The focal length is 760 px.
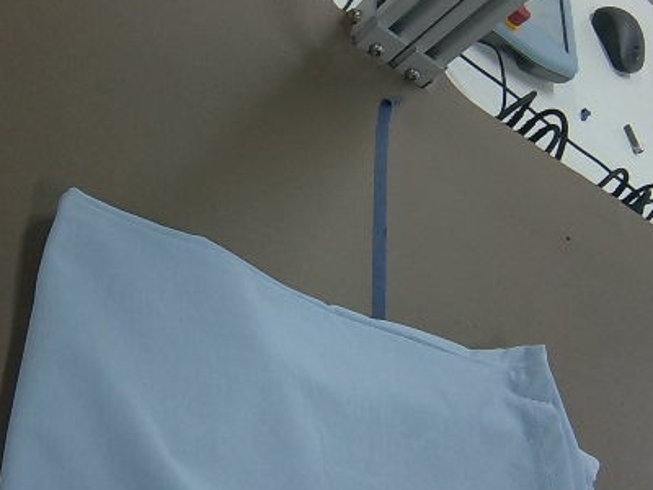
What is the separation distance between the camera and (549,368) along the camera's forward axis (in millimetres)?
500

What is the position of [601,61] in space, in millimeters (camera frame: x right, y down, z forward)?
(375, -251, 1092)

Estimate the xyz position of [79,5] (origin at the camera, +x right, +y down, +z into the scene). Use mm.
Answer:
(-122, -118, 372)

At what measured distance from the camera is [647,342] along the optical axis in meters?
0.60

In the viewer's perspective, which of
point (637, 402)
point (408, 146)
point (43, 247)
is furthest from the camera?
point (637, 402)

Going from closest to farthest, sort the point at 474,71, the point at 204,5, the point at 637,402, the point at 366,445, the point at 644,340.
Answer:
1. the point at 366,445
2. the point at 204,5
3. the point at 637,402
4. the point at 644,340
5. the point at 474,71

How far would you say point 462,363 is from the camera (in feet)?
1.45

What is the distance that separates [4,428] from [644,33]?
124.3 centimetres

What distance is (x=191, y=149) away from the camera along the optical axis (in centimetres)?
37.9

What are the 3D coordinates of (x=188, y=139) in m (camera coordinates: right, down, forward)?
(-0.069, -0.053, 0.381)

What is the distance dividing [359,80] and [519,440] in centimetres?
24.1

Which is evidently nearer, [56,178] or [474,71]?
[56,178]

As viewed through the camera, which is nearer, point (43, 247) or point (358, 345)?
point (43, 247)

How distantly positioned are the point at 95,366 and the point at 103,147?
10.7 centimetres

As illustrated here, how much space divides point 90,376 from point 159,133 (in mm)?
133

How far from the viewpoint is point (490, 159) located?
1.849 feet

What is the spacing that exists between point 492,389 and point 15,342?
0.910 ft

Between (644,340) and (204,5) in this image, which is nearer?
(204,5)

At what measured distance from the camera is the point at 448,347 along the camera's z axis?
0.44 m

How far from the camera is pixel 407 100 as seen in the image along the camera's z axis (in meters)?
0.52

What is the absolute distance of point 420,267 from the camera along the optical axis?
1.503ft

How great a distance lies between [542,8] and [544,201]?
1.463 ft

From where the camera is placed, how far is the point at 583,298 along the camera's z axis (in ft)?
1.85
